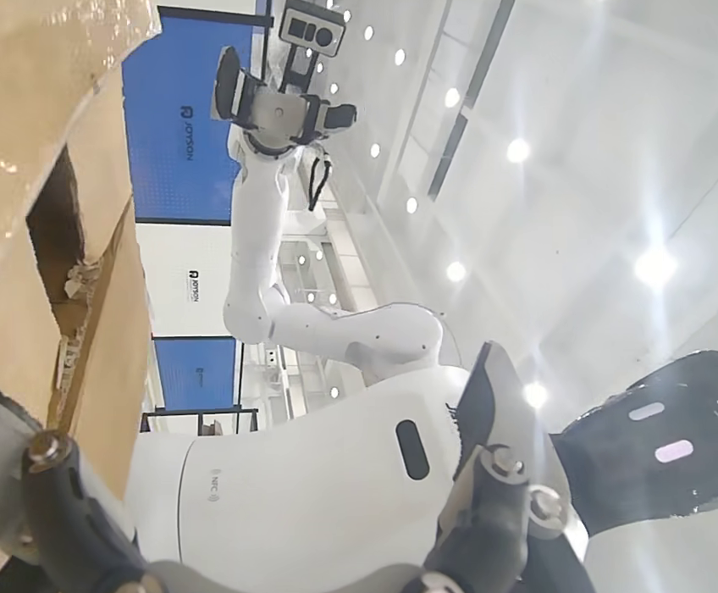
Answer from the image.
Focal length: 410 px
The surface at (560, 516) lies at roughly 8.3 cm from the camera.
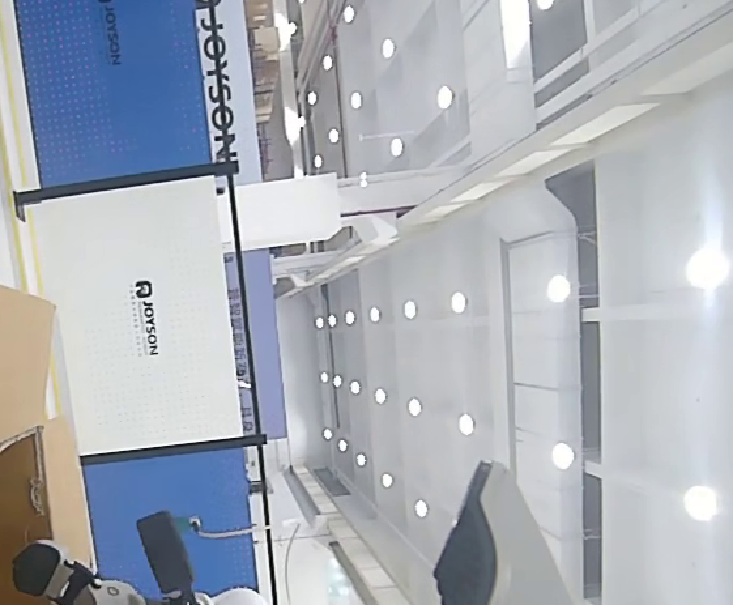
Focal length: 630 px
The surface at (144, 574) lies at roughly 310.3 cm from the camera.
